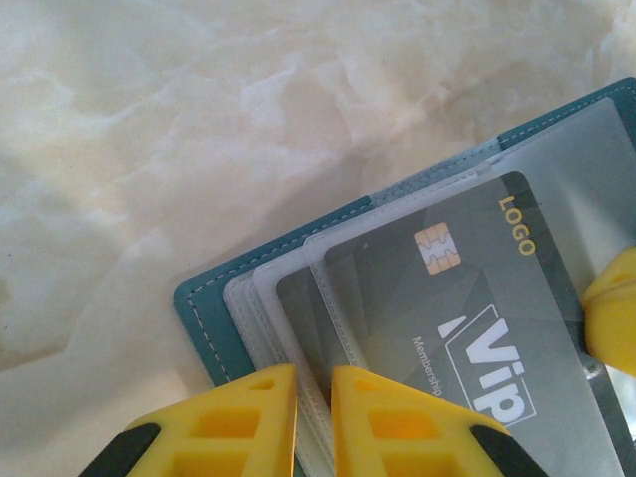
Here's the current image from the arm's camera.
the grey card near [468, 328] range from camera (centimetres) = 9.8
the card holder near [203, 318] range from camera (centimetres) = 9.3
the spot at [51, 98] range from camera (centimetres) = 8.8
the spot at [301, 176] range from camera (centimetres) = 11.3
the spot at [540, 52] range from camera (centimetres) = 17.7
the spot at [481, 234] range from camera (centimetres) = 9.8
